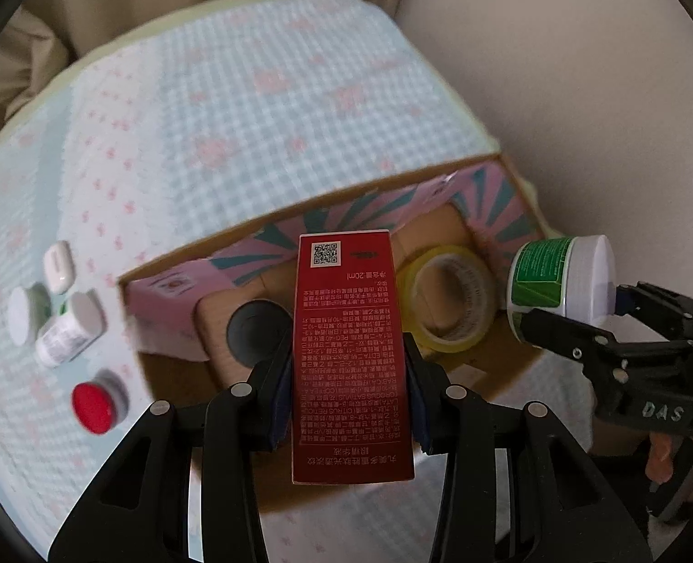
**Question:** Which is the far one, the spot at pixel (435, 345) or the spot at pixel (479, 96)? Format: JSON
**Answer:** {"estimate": "spot at pixel (479, 96)"}

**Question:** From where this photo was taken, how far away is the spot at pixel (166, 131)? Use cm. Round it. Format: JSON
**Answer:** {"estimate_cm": 24}

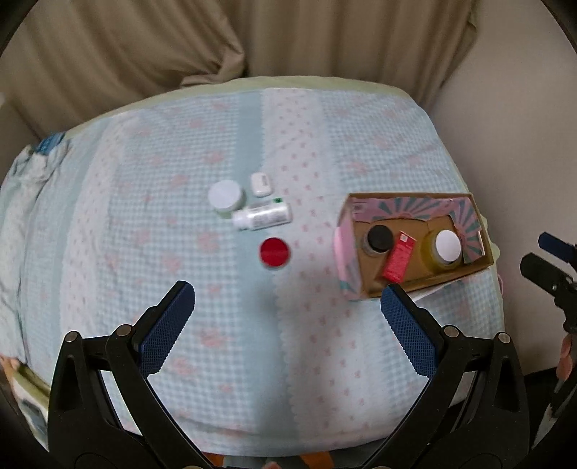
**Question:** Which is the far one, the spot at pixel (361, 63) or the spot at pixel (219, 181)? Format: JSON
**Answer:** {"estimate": "spot at pixel (361, 63)"}

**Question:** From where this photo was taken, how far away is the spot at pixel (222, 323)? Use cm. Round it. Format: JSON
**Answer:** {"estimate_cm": 36}

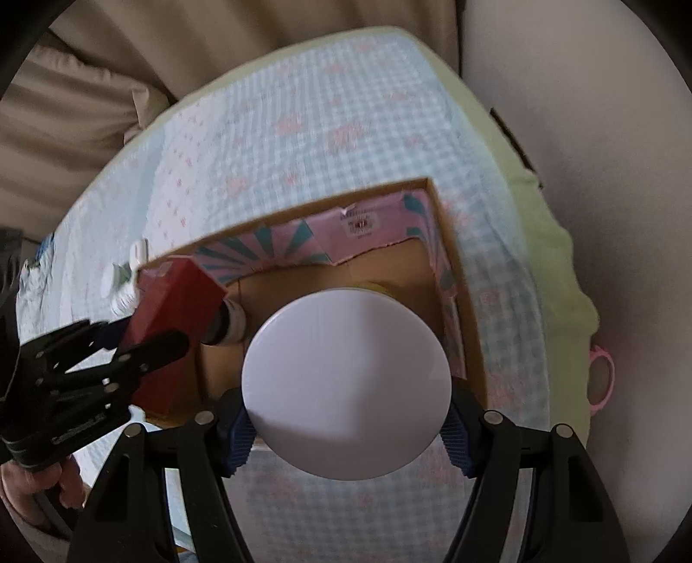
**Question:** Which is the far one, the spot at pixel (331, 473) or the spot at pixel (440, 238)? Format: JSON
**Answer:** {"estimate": "spot at pixel (440, 238)"}

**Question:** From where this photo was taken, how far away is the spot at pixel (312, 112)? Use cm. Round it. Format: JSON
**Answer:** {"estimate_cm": 32}

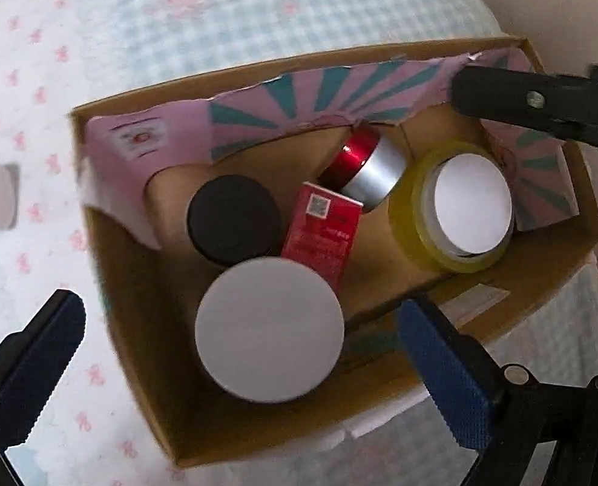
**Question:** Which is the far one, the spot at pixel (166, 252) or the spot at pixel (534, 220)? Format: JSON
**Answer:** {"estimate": "spot at pixel (534, 220)"}

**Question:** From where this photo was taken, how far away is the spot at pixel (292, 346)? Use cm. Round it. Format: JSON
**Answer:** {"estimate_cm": 17}

